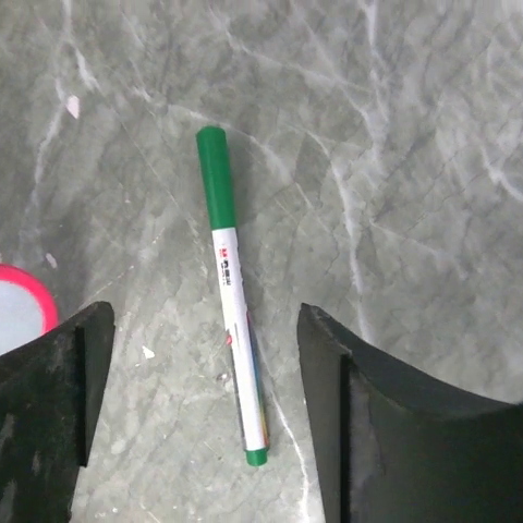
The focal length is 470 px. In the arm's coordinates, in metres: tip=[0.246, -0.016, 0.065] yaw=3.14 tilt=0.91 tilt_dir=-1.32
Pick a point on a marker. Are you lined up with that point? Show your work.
Marker: at (211, 136)
Going straight down, the gripper lands at: (254, 302)
Error right in the picture ≈ -0.015 m
Error up in the picture ≈ 0.070 m
Picture right, in the arm's axes = (cos(yaw), sin(yaw)) = (cos(3.14), sin(3.14)) = (-1.000, 0.002)
Picture up, in the arm's axes = (-sin(yaw), cos(yaw)) = (-0.002, -1.000)
Move = error right × picture right + error up × picture up = -0.015 × (-1.000, 0.002) + 0.070 × (-0.002, -1.000) = (0.015, -0.070) m
New position = tip + move = (0.246, -0.016) + (0.015, -0.070) = (0.261, -0.086) m
Distance to move = √(0.015² + (-0.070)²) = 0.072 m
Lined up (within 0.02 m)? 0.072 ≥ 0.02, so no
